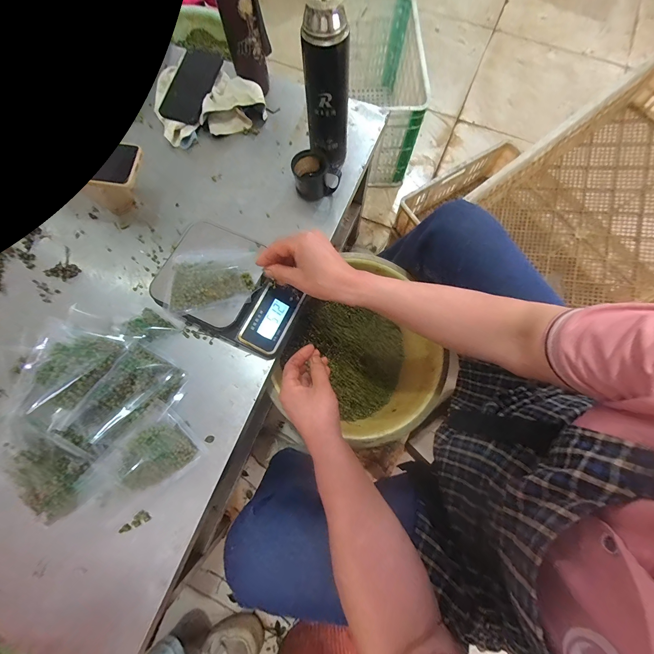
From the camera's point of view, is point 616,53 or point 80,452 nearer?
point 80,452

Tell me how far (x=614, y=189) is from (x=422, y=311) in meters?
0.856

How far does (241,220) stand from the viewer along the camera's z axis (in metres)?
0.521

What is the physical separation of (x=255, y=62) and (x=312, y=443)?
69.2 cm

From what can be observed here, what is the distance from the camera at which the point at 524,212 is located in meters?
0.813

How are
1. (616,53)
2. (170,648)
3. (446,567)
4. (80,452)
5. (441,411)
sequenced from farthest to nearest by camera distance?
(616,53)
(441,411)
(170,648)
(80,452)
(446,567)

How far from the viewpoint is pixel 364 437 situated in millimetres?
515

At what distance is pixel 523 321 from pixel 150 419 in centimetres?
48.4

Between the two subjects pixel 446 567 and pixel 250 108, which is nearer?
pixel 446 567

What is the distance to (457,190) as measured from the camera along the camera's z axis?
0.919 metres

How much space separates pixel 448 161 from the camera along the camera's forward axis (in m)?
1.164

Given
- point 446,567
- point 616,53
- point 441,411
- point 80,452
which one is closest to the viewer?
point 446,567

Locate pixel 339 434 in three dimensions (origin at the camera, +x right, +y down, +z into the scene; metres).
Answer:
(0.015, 0.124, 0.330)

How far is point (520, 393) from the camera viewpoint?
16.26 inches

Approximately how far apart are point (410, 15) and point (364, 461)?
1461mm

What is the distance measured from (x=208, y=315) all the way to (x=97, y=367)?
0.153 meters

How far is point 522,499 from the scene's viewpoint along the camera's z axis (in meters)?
0.257

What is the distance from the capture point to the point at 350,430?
0.539 meters

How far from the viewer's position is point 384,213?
3.586 feet

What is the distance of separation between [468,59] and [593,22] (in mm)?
755

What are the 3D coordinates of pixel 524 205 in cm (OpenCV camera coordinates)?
(56.3, -34.5, 81.3)

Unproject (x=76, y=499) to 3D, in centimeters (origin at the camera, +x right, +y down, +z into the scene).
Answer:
(-33.2, 22.9, 37.5)

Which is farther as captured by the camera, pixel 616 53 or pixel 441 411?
pixel 616 53
